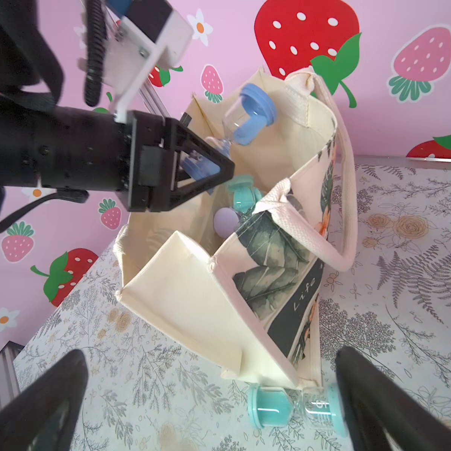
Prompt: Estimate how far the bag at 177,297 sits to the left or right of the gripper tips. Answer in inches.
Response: left by 1.2 inches

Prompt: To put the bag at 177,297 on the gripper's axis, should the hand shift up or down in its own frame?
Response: down

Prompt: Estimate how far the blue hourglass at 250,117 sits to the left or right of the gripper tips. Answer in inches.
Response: right by 1.6 inches

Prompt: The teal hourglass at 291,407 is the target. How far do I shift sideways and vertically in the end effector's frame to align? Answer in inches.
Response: right by 3.6 inches, then down by 8.6 inches

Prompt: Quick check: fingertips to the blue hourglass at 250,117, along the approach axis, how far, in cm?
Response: approximately 21.3 centimeters

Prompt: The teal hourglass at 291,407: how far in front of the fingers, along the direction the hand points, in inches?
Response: approximately 4.3 inches

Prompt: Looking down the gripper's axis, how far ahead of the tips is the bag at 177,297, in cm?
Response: approximately 11.1 centimeters

